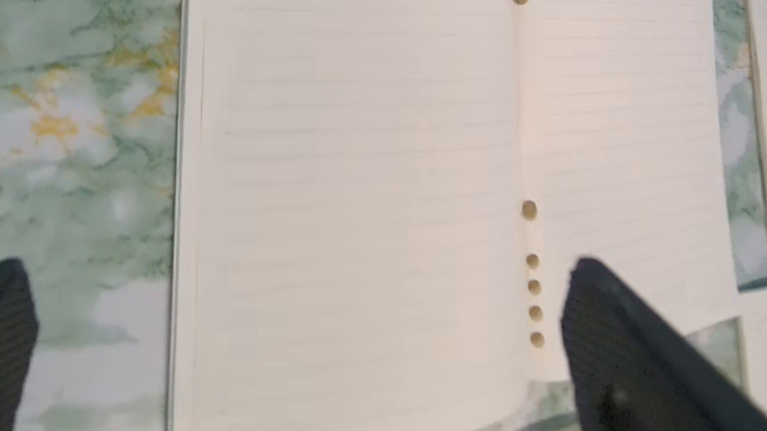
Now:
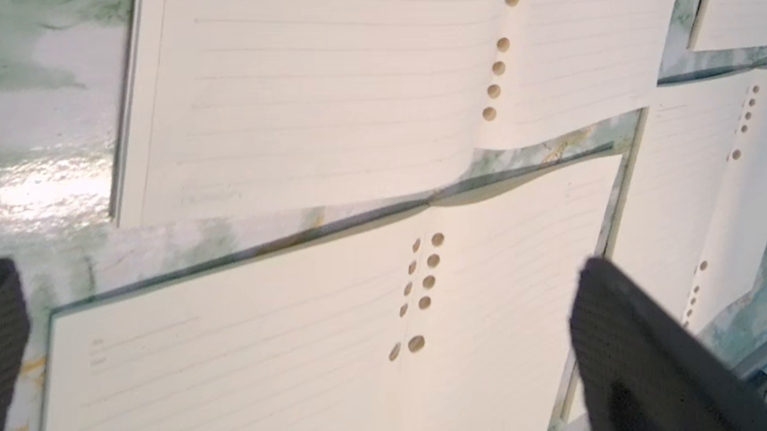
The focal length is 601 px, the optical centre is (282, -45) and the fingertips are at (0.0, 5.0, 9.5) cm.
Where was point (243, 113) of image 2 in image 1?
[277, 355]
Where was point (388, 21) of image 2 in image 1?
[403, 249]
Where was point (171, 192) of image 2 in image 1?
out of view
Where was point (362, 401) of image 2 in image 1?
out of view
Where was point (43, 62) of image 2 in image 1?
[101, 320]
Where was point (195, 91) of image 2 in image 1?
[229, 337]
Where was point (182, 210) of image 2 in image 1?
out of view
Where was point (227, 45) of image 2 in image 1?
[255, 288]
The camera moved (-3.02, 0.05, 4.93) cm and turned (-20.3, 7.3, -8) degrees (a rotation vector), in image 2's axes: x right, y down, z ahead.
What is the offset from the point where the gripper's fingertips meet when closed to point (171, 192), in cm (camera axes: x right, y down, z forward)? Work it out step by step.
In image 1: out of view, so can't triangulate
Depth by eye ≈ 18.3 cm
Right of the camera ≈ -3.4 cm
Down from the camera ≈ 6.8 cm
Offset = (right, down, depth) - fingertips = (-3.4, 6.8, 18.3) - (0.0, 5.0, 9.5) = (-3.4, 1.8, 8.8) cm
Would closing now pinch that exact spot? no
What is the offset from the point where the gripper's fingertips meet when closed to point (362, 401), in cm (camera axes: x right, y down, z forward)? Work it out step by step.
In image 1: out of view, so can't triangulate
Depth by eye ≈ 25.6 cm
Right of the camera ≈ 3.4 cm
Down from the camera ≈ 17.9 cm
Offset = (right, down, depth) - fingertips = (3.4, 17.9, 25.6) - (0.0, 5.0, 9.5) = (3.4, 12.9, 16.1) cm
Would closing now pinch that exact spot? no
